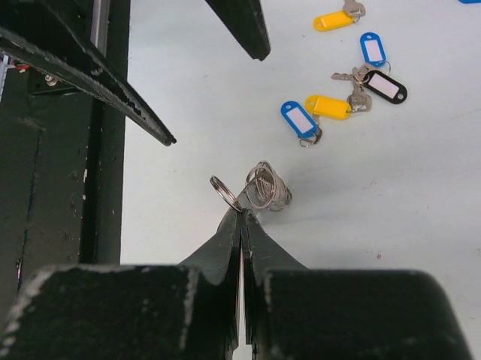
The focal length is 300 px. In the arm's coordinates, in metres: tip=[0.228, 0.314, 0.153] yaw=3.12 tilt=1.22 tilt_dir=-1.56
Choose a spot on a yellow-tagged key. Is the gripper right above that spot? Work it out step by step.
Yellow-tagged key: pixel (319, 105)
Spot straight below the gripper: (254, 246)
Error right in the image ≈ 0.071 m
Error up in the image ≈ 0.144 m
Image right, in the arm's axes = (cos(yaw), sin(yaw)) = (cos(3.12), sin(3.12)) = (-1.000, 0.022)
Image up, in the arm's axes = (-sin(yaw), cos(yaw)) = (-0.022, -1.000)
Move = error right × image right + error up × image up = 0.071 × (-1.000, 0.022) + 0.144 × (-0.022, -1.000) = (-0.074, -0.142) m
Goal = tip + move = (0.228, 0.314) + (-0.074, -0.142) = (0.154, 0.172) m
Distance to move = √((-0.074)² + (-0.142)²) = 0.160 m
Lined up (within 0.02 m)? 0.160 ≥ 0.02, so no
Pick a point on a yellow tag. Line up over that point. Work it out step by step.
Yellow tag: pixel (325, 22)
Spot straight below the gripper: (254, 246)
Error right in the image ≈ 0.087 m
Error up in the image ≈ 0.252 m
Image right, in the arm's axes = (cos(yaw), sin(yaw)) = (cos(3.12), sin(3.12)) = (-1.000, 0.022)
Image up, in the arm's axes = (-sin(yaw), cos(yaw)) = (-0.022, -1.000)
Move = error right × image right + error up × image up = 0.087 × (-1.000, 0.022) + 0.252 × (-0.022, -1.000) = (-0.093, -0.250) m
Goal = tip + move = (0.228, 0.314) + (-0.093, -0.250) = (0.135, 0.064) m
Distance to move = √((-0.093)² + (-0.250)²) = 0.267 m
Already lined up (within 0.02 m)? 0.267 ≥ 0.02, so no
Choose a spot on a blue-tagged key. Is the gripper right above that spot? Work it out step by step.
Blue-tagged key: pixel (371, 45)
Spot straight below the gripper: (254, 246)
Error right in the image ≈ 0.134 m
Error up in the image ≈ 0.217 m
Image right, in the arm's axes = (cos(yaw), sin(yaw)) = (cos(3.12), sin(3.12)) = (-1.000, 0.022)
Image up, in the arm's axes = (-sin(yaw), cos(yaw)) = (-0.022, -1.000)
Move = error right × image right + error up × image up = 0.134 × (-1.000, 0.022) + 0.217 × (-0.022, -1.000) = (-0.139, -0.214) m
Goal = tip + move = (0.228, 0.314) + (-0.139, -0.214) = (0.089, 0.100) m
Distance to move = √((-0.139)² + (-0.214)²) = 0.255 m
Lined up (within 0.02 m)? 0.255 ≥ 0.02, so no
